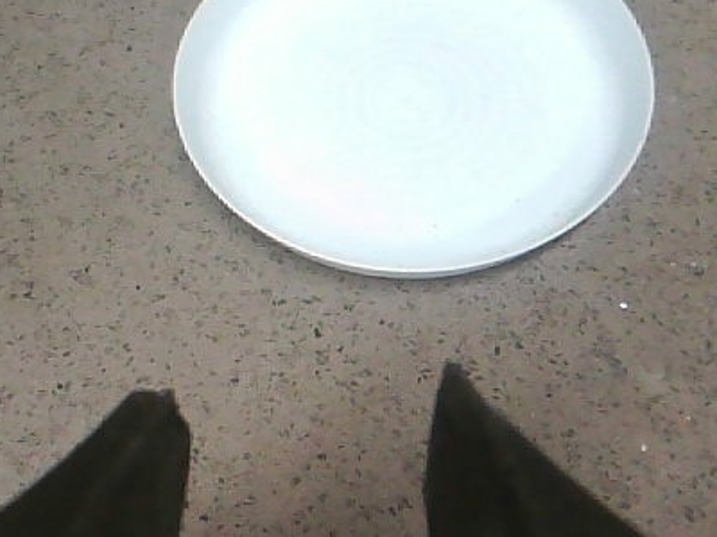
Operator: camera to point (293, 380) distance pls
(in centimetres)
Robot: 29.8 centimetres
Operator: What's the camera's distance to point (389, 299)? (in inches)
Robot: 12.3 inches
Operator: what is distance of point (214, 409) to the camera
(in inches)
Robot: 11.6 inches
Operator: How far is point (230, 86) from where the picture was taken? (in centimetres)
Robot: 35.5 centimetres
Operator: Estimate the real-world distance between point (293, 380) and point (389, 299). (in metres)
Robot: 0.045 metres
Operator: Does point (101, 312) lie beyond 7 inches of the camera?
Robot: Yep
